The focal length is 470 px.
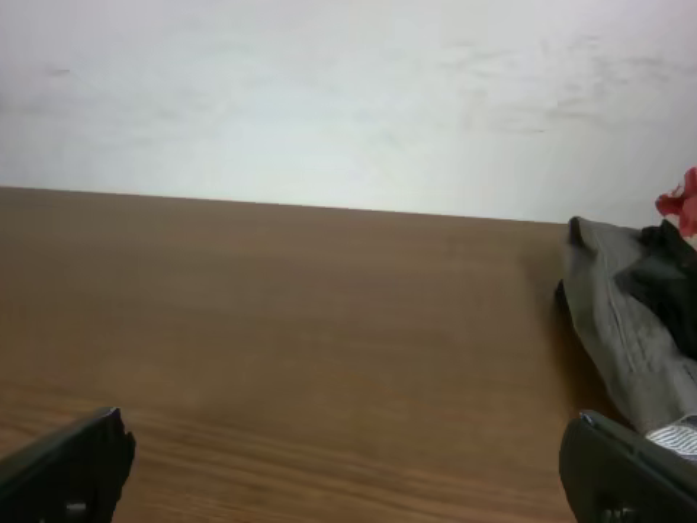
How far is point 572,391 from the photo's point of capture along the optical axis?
34.5 centimetres

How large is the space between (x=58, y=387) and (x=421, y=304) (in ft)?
1.000

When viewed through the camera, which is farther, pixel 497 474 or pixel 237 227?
pixel 237 227

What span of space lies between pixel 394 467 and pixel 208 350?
179 millimetres

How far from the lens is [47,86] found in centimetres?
63.4

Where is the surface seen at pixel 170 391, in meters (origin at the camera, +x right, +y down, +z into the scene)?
(-0.131, 0.096, 0.345)

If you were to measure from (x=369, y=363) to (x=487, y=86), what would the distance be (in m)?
0.350

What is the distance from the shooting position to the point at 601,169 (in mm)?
553

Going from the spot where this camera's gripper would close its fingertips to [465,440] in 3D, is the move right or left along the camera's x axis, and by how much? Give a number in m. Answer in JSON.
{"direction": "right", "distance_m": 0.077}

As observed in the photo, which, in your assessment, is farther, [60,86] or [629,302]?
[60,86]

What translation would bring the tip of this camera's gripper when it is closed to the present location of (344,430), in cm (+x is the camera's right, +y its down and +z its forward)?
(-0.1, 7.8, 21.9)

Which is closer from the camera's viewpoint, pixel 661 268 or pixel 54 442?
pixel 54 442

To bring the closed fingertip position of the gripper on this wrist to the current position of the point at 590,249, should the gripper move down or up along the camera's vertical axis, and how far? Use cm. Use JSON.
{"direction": "up", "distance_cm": 4.5}

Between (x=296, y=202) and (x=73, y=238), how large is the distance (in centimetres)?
28.1

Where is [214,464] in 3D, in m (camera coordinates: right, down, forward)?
(-0.083, 0.126, 0.291)

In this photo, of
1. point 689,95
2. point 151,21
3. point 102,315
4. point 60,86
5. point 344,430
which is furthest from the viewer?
point 60,86

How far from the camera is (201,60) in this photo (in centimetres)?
57.8

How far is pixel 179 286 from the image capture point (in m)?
0.468

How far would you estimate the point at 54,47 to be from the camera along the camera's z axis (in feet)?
1.981

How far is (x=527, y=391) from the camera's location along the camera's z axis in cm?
34.5

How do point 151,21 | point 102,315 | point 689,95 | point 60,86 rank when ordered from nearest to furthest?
point 102,315 < point 689,95 < point 151,21 < point 60,86

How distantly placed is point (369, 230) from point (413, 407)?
0.287 m

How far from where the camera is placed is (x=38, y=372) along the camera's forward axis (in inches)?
14.22

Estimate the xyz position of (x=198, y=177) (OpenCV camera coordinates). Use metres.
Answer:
(-0.211, -0.118, 0.660)

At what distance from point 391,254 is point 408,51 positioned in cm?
23.0

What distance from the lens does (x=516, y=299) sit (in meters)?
0.449

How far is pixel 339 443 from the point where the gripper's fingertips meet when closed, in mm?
226
